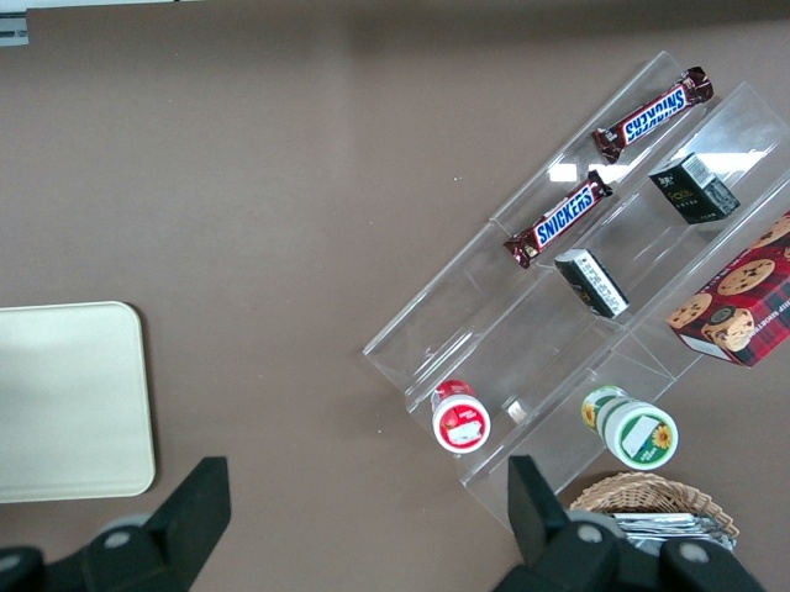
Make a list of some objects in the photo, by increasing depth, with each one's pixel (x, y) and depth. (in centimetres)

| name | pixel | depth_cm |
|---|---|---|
| white red cup | [461, 423] | 41.6 |
| chocolate candy bar | [582, 270] | 45.4 |
| small black box | [699, 195] | 47.0 |
| chocolate candy bar | [531, 242] | 53.2 |
| clear acrylic display rack | [530, 350] | 62.1 |

